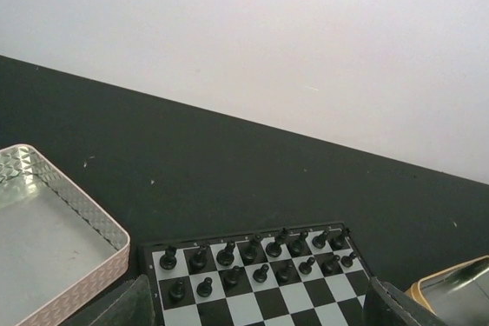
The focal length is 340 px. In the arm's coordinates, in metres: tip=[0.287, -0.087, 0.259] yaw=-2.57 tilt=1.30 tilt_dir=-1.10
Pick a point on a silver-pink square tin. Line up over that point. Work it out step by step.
Silver-pink square tin: pixel (30, 249)
Spot straight below the gripper: below the image
Offset right in the image ≈ -0.154 m
Offset up in the image ≈ 0.149 m
Image right, in the arm's axes = (cos(yaw), sin(yaw)) = (cos(-2.57), sin(-2.57)) = (-0.841, -0.541)
Image up, in the arm's axes = (-sin(yaw), cos(yaw)) = (0.541, -0.841)
Move = offset right × image right + offset up × image up = -0.154 × (-0.841, -0.541) + 0.149 × (0.541, -0.841) = (0.210, -0.042) m
Goal = tip + move = (0.287, -0.087) + (0.210, -0.042) = (0.497, -0.129) m
Length of the move = √(0.210² + (-0.042)²) = 0.214 m
Lined up to begin with (within 0.02 m)? 0.214 ≥ 0.02, so no
